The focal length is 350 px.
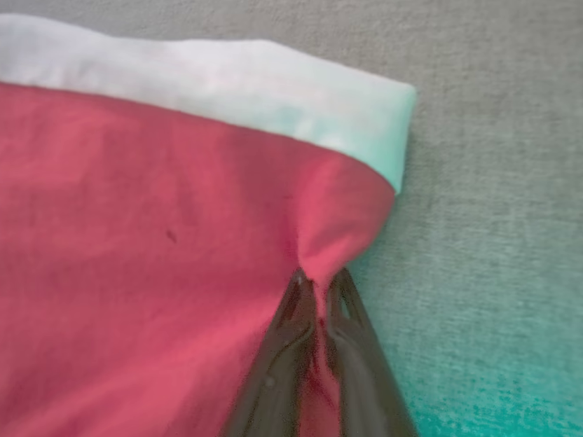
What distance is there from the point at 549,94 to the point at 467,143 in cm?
2.8

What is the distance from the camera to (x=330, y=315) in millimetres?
79

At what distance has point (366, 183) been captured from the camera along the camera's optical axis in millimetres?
93

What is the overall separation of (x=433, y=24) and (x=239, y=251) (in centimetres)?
10.5

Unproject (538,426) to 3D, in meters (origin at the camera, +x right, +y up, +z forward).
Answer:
(0.059, -0.049, 0.073)

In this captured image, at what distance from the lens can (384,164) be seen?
0.10 meters

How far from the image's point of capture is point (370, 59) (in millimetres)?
127

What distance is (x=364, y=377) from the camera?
62 millimetres

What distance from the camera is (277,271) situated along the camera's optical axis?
3.81 inches

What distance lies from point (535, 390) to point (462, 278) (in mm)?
32

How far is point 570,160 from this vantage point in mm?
91

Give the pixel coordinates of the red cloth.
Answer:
[111,250]

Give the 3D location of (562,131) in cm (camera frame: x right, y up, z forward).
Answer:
(7.7, 2.5, 9.4)

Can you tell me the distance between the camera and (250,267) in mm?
97

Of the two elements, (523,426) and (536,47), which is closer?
(523,426)

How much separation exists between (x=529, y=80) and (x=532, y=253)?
5.5 cm

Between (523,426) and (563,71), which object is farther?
(563,71)
